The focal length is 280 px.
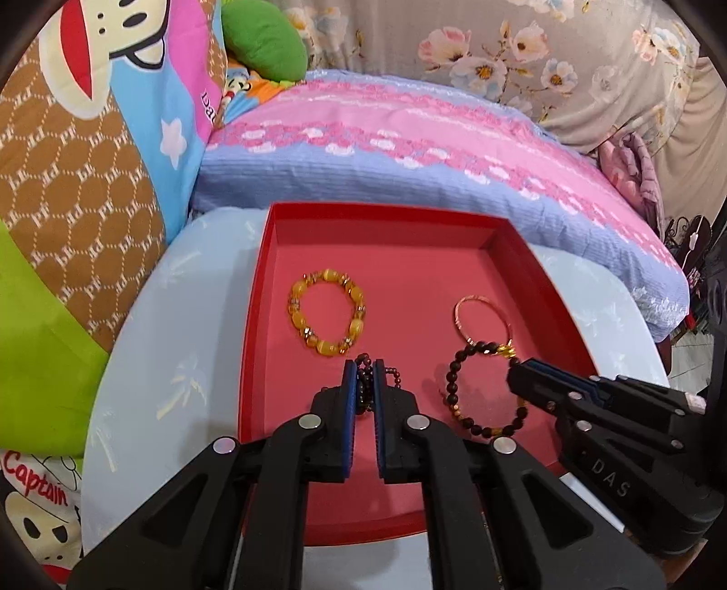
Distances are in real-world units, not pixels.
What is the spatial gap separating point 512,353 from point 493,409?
49 mm

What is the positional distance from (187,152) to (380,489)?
384mm

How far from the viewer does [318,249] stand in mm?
260

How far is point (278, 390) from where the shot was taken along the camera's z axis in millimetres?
172

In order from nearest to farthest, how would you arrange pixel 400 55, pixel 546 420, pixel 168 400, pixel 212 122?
pixel 168 400
pixel 546 420
pixel 212 122
pixel 400 55

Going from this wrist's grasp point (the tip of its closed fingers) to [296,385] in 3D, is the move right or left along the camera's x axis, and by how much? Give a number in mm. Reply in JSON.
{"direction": "left", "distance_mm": 45}

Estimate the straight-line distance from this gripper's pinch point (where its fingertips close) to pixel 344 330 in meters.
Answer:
0.080

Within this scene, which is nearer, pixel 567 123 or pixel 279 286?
pixel 279 286

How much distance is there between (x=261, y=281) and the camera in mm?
184

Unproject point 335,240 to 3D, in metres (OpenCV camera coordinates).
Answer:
(-0.027, -0.052, 0.262)

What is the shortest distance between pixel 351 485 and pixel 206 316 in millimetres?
165

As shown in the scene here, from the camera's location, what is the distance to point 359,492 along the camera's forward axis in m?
0.138

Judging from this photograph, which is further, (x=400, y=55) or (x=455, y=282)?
(x=400, y=55)

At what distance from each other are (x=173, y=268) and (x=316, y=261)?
142 millimetres

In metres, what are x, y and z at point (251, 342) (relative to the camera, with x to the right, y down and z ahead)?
(-0.064, 0.027, 0.150)

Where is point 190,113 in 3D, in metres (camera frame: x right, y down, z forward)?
(-0.215, -0.226, 0.243)

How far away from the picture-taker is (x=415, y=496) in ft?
0.457

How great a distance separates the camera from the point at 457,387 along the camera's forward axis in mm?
182

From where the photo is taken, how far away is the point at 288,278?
0.765 ft

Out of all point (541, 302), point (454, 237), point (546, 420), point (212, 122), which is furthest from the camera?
point (212, 122)

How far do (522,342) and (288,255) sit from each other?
9.05 inches

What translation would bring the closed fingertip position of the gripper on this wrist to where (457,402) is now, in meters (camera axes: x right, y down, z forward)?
(0.067, 0.042, 0.050)

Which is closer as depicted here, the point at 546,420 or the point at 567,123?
the point at 546,420

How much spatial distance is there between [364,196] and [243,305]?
202 mm

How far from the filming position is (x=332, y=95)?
54.7cm

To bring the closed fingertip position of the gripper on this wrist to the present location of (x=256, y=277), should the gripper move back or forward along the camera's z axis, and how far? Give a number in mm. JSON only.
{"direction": "forward", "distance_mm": 38}

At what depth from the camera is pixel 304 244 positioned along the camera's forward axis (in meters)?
0.260
